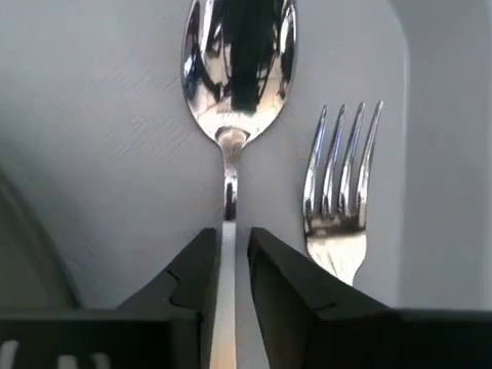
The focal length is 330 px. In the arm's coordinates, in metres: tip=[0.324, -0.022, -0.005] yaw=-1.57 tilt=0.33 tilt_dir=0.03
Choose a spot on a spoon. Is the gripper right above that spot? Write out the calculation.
Spoon: at (240, 34)
Where the gripper would land: (232, 243)
Error right in the image: about 0.001 m
Error up in the image: about 0.061 m
Image right, in the arm's axes = (cos(yaw), sin(yaw)) = (cos(-1.57), sin(-1.57)) = (0.001, -1.000)
Image up, in the arm's axes = (-sin(yaw), cos(yaw)) = (1.000, 0.001)
Move = error right * image right + error up * image up = 0.001 * (0.001, -1.000) + 0.061 * (1.000, 0.001) = (0.061, -0.001) m
New position = tip + move = (0.324, -0.022) + (0.061, -0.001) = (0.385, -0.023) m
Length of the move = sqrt(0.061^2 + (-0.001)^2) = 0.061 m
Lined up (within 0.02 m)? 0.061 >= 0.02, so no
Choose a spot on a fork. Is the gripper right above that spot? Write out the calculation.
Fork: at (333, 214)
Where the gripper would land: (232, 243)
Error right in the image: about 0.029 m
Error up in the image: about 0.011 m
Image right, in the arm's axes = (cos(yaw), sin(yaw)) = (cos(-1.57), sin(-1.57)) = (0.001, -1.000)
Image up, in the arm's axes = (-sin(yaw), cos(yaw)) = (1.000, 0.001)
Move = error right * image right + error up * image up = 0.029 * (0.001, -1.000) + 0.011 * (1.000, 0.001) = (0.011, -0.029) m
New position = tip + move = (0.324, -0.022) + (0.011, -0.029) = (0.335, -0.051) m
Length of the move = sqrt(0.011^2 + (-0.029)^2) = 0.031 m
Lined up (within 0.02 m)? 0.031 >= 0.02, so no
